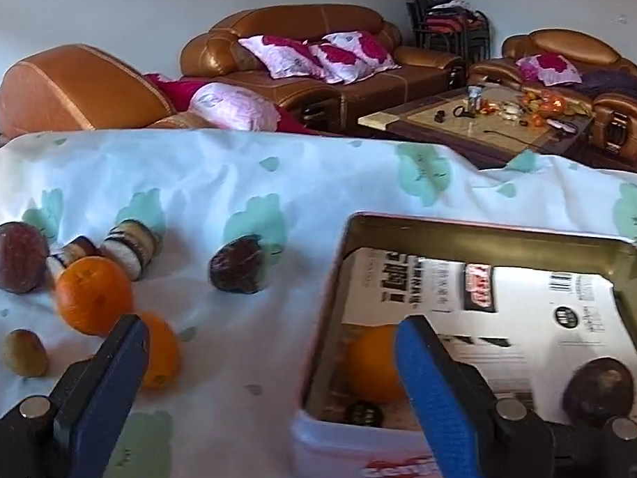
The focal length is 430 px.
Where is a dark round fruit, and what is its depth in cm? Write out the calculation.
Location: (239, 262)
Endpoints: (210, 264), (263, 264)
Size in the image = 263 − 210 = 53 px
True size ≈ 3.3 cm
Distance = focal length × true size / size in the image = 430 × 3.3 / 53 = 26.8 cm
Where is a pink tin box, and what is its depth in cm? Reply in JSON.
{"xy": [343, 466], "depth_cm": 13.5}
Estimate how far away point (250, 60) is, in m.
2.428
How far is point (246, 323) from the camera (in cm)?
23.8
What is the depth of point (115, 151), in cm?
34.3
